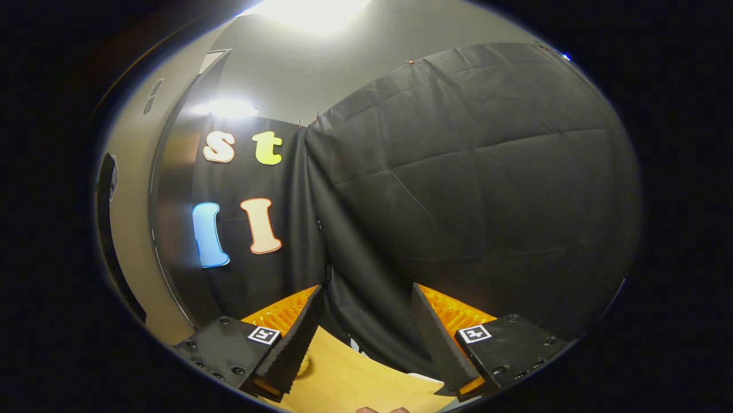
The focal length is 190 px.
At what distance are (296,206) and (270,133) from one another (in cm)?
60.3

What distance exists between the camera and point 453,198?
539 mm

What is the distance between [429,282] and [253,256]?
786mm

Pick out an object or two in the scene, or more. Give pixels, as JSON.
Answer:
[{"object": "wooden tabletop", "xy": [355, 385]}]

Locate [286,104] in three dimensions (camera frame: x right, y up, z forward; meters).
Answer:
(-0.865, 1.279, 1.489)

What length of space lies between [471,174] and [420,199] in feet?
0.670

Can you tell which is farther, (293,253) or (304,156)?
(304,156)

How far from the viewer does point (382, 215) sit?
72.6 cm

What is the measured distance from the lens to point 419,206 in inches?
24.48

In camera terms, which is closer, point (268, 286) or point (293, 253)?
point (268, 286)

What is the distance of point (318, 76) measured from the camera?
129.7 cm

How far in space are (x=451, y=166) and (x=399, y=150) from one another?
0.224 m

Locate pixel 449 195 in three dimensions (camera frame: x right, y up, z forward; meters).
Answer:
(0.264, 0.057, 0.548)

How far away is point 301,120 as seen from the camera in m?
1.329

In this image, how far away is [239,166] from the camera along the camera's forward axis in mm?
773

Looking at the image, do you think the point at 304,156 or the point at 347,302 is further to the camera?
the point at 304,156

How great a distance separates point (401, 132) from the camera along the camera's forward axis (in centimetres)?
65.8

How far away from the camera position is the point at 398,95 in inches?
26.03
